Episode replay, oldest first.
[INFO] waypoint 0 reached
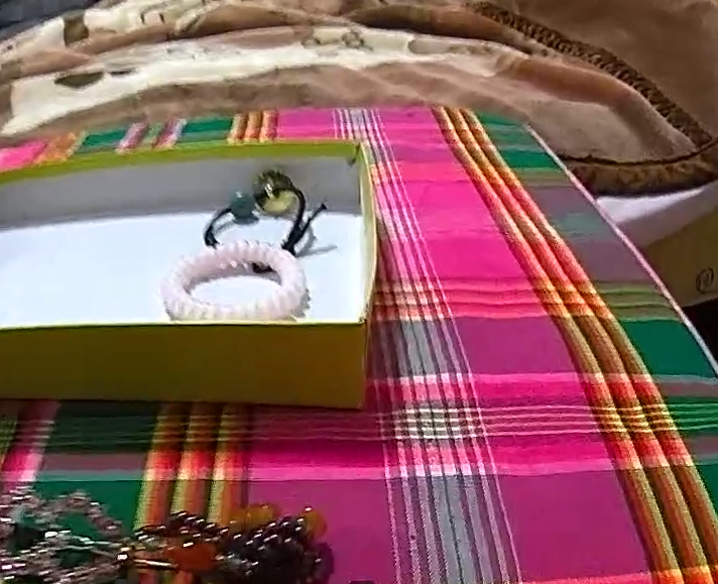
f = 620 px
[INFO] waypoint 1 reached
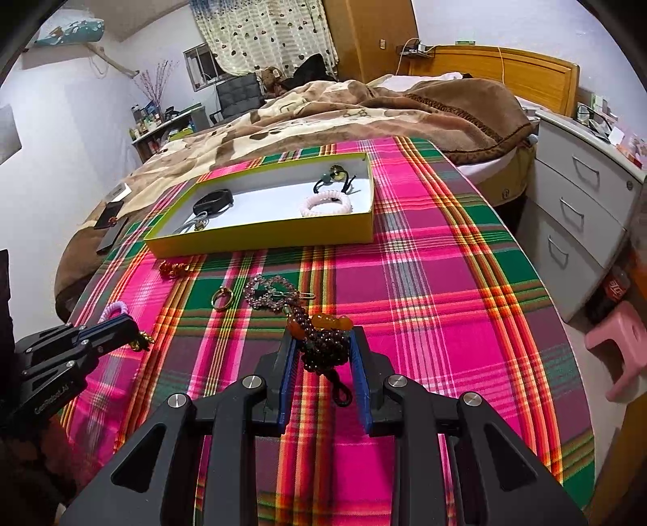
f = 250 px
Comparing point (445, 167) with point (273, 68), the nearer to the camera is point (445, 167).
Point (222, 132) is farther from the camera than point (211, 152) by 0.291 m.
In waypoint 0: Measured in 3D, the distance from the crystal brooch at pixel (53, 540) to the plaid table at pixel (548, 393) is 0.161 m.
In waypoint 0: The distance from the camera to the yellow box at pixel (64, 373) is 0.185 m.
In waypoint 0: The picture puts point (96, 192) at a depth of 0.309 m.
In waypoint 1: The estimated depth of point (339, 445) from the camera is 0.113 m.
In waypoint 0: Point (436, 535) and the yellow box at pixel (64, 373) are 0.128 m apart.
